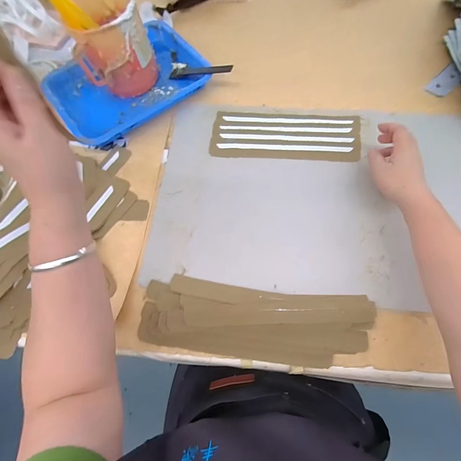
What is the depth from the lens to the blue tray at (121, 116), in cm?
52.1
